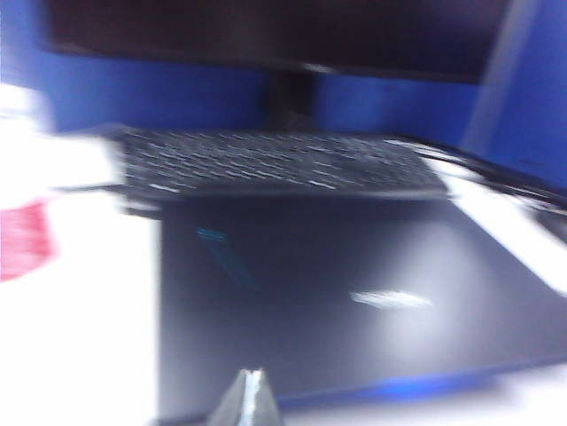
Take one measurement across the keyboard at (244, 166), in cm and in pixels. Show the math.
True size ≈ 41.4 cm
Edge pixels: (121, 163), (431, 171)
Size in the image = √((431 − 121)² + (171 − 163)²) = 310 px
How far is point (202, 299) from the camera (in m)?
0.29
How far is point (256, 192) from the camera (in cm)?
45.1
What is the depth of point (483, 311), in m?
0.32
